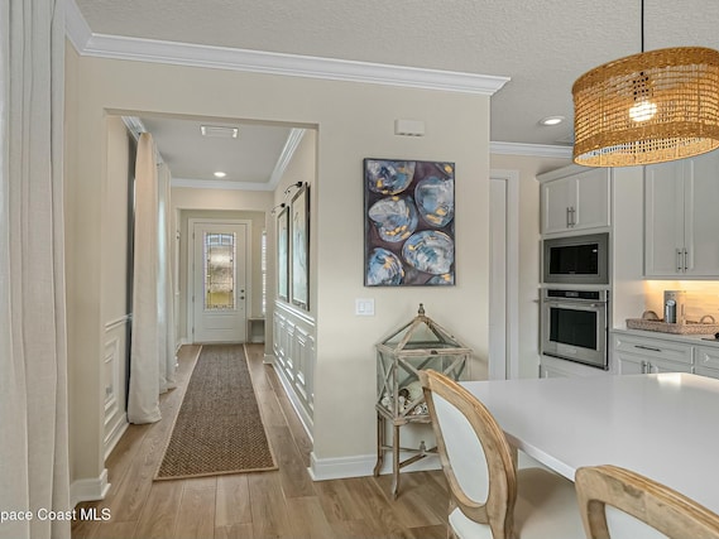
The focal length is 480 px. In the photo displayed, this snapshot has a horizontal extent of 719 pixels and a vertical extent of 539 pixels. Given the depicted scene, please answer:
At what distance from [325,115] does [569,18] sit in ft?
4.54

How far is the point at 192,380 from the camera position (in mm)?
5500

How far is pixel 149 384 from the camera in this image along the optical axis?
3.91 m

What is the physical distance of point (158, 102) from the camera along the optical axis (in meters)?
2.66

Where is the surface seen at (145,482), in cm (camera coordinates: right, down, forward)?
(-128, 128, 281)

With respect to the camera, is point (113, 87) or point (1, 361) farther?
point (113, 87)

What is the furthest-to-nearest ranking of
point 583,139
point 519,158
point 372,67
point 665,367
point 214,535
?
point 519,158, point 665,367, point 372,67, point 214,535, point 583,139

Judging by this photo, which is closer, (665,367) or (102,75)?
(102,75)

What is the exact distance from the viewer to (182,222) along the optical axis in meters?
8.25

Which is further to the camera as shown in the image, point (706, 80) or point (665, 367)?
point (665, 367)

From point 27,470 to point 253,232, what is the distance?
7.30 m

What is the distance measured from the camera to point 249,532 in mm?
2307

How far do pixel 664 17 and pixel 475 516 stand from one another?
2467 mm

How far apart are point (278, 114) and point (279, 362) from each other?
3635mm

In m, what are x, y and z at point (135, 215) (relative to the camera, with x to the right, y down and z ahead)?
(-1.85, -0.45, 3.89)

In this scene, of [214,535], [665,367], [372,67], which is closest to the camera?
[214,535]

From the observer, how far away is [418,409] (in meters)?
2.76

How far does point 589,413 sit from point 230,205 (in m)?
6.20

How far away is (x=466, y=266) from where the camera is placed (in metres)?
3.18

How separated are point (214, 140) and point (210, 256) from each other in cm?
409

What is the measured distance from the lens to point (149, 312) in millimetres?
3899

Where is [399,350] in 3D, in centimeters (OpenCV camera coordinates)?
(23, 46, 271)

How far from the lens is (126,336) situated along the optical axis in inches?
153
